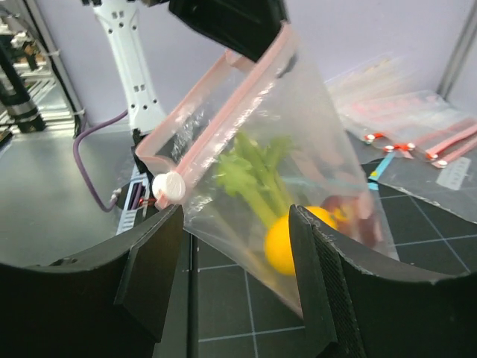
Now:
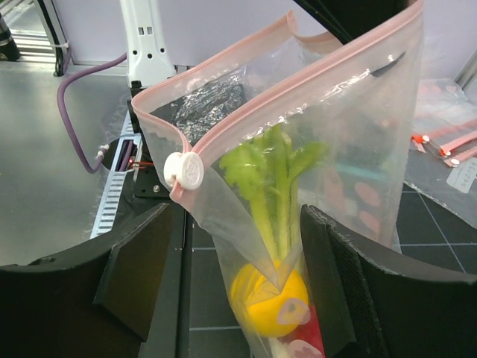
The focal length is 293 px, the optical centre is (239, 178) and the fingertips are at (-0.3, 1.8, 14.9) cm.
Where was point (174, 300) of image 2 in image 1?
[183, 316]
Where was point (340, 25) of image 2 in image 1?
[246, 48]
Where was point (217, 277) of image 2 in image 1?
[221, 292]
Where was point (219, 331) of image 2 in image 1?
[226, 340]
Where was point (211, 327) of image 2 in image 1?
[218, 337]
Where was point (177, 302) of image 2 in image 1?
[186, 317]
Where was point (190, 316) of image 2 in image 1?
[199, 329]
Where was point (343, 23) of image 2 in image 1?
[247, 46]
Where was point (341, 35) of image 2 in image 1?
[251, 56]
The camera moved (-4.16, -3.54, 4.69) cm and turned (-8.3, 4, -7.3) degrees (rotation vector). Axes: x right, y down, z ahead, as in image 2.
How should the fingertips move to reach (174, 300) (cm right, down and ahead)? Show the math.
Same point in image 1: (183, 316)
Lens distortion: small
Without the rotation = (183, 316) rotated by (8.3, -4, 7.3) degrees = (151, 260)
Shift in y = 260 − 300 = -40 px
Pixels from centre = 260 − 178 = 82 px
Depth = (focal length × move down − pixels from centre × move ahead) / shift = (293 × (-3.54) − 82 × 4.69) / (-40) = (-1037.22 − 384.58) / (-40) = -1421.8 / (-40) = 35.5 cm
Right of the camera ≈ -8.0 cm
Down from the camera ≈ 14.9 cm
Offset = (right, down, depth) − fingertips = (-8.0, 14.9, 35.5) − (-0.3, 1.8, 14.9) = (-7.7, 13.1, 20.6) cm
Between the fingers? no
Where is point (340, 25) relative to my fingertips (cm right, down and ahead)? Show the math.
Same point in image 1: (246, 48)
Lens distortion: small
Without the rotation = (246, 48) rotated by (8.3, -4, 7.3) degrees = (246, -6)
Shift in x = 246 − 340 = -94 px
Pixels from centre = 246 − 239 = 7 px
Depth = (focal length × move right − pixels from centre × move ahead) / shift = (293 × (-4.16) − 7 × 4.69) / (-94) = (-1218.88 − 32.83) / (-94) = -1251.71 / (-94) = 13.3 cm
Right of the camera = (x − centre x) × depth / focal length = (340 − 239) × 13.3 / 293 = 4.6 cm
Down from the camera = (y − centre y) × depth / focal length = (25 − 178) × 13.3 / 293 = -6.9 cm
Offset = (right, down, depth) − fingertips = (4.6, -6.9, 13.3) − (-0.3, 1.8, 14.9) = (4.9, -8.7, -1.6) cm
Between the fingers? no
